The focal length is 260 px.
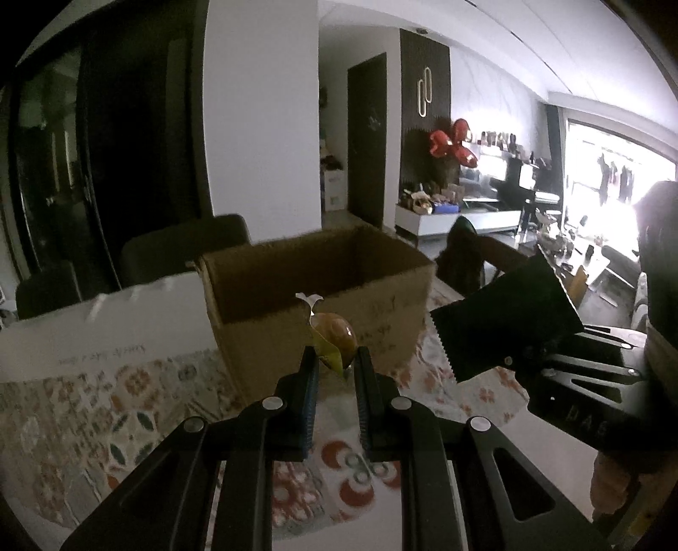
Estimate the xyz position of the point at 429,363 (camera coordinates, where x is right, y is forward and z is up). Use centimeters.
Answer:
(12.9, 33.6, -10.5)

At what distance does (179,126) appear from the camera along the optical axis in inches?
38.12

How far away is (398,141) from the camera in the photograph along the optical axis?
2.189 meters

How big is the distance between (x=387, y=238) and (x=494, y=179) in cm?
344.7

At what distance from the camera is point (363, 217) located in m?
3.245

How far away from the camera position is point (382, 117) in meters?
2.322

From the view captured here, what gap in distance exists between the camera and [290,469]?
0.703ft

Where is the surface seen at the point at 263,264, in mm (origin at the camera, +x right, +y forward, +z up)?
(-91, 320, 30)

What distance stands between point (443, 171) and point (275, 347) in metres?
2.743

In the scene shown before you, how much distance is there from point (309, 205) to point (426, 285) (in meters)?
1.247

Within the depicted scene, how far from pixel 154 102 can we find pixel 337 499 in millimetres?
1692

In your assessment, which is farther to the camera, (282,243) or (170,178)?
(170,178)

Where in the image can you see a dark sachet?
(504, 322)

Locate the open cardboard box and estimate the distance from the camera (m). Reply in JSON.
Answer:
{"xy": [297, 271], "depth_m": 0.350}

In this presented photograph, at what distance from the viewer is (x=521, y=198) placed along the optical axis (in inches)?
108.35

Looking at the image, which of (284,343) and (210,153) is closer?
(284,343)

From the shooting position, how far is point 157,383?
0.292 m

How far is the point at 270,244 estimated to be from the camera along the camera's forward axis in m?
0.314

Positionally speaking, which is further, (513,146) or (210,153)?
(513,146)

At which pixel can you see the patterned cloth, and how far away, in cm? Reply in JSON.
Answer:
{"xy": [127, 407], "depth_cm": 24.6}

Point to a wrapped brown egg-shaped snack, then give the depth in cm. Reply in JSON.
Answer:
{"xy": [335, 339], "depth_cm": 11.2}
